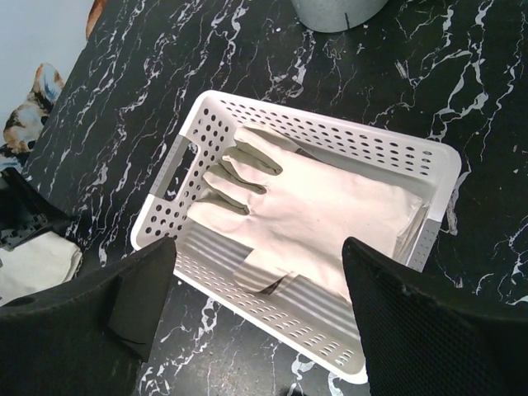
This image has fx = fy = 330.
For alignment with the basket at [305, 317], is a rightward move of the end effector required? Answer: Yes.
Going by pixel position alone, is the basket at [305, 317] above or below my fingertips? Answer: Below.
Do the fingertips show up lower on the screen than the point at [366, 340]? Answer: No.
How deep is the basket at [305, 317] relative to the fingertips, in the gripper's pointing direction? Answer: Around 5.1 centimeters.
